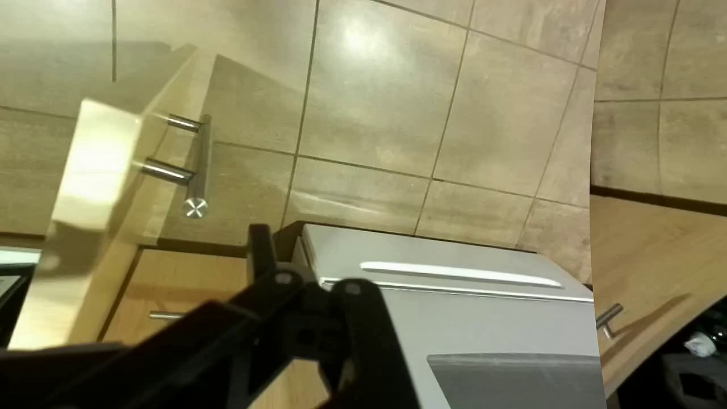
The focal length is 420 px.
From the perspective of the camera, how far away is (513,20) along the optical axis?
83.6 centimetres

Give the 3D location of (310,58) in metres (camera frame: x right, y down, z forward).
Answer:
(-0.108, -0.287, 0.815)

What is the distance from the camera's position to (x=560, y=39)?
2.777ft

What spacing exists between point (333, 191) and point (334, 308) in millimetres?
821

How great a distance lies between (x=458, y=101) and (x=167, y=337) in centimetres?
87.4

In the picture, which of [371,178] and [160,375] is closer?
[160,375]

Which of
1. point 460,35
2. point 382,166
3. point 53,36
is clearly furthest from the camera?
point 382,166

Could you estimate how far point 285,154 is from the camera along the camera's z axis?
0.868m

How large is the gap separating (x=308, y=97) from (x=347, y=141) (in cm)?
12.0

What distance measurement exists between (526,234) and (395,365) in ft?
3.224

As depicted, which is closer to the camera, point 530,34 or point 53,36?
point 53,36

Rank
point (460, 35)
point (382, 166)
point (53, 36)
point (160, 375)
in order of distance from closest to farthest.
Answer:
1. point (160, 375)
2. point (53, 36)
3. point (460, 35)
4. point (382, 166)

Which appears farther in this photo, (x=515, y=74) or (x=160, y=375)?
(x=515, y=74)

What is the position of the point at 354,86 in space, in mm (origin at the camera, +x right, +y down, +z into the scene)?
(-24, -243, 850)

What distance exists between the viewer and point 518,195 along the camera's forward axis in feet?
3.148

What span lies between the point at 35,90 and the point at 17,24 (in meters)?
0.104

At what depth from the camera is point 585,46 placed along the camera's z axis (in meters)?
0.850

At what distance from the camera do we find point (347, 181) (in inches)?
36.04

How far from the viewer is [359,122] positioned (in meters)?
0.876

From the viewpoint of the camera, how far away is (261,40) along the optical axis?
2.561 ft

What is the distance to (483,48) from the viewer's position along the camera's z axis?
85.3 cm

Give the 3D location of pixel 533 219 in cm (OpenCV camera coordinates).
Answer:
(39.0, 3.3, 97.5)

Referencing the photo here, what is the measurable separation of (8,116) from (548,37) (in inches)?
40.10
